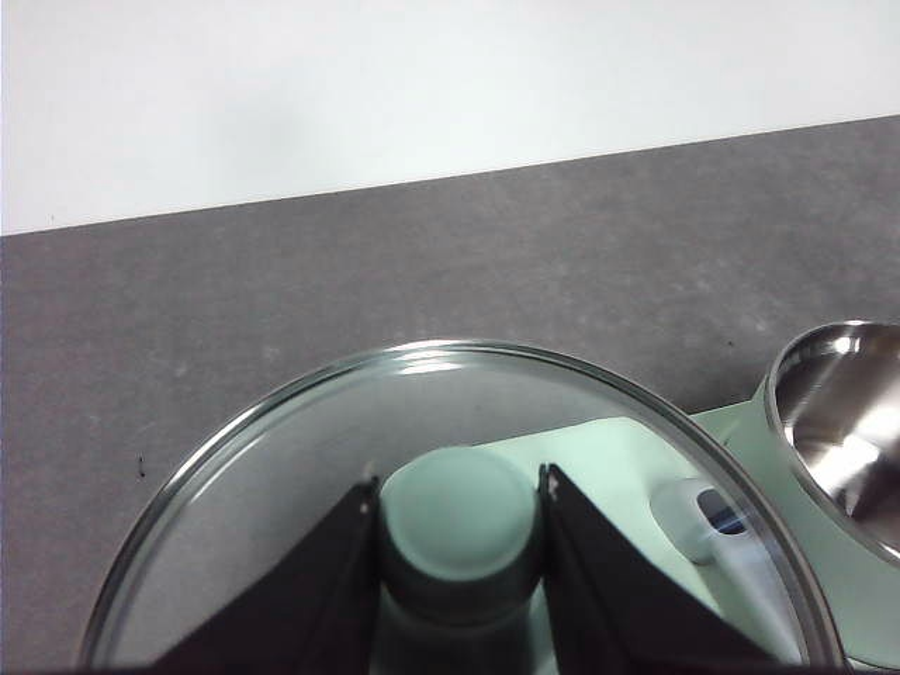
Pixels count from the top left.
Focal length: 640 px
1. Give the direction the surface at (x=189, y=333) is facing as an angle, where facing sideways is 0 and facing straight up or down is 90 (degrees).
90 degrees
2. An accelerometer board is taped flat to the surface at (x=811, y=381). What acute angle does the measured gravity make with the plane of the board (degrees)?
14 degrees
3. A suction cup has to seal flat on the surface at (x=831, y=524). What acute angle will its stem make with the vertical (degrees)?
90 degrees
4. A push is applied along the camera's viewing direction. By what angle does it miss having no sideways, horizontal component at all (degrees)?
43 degrees
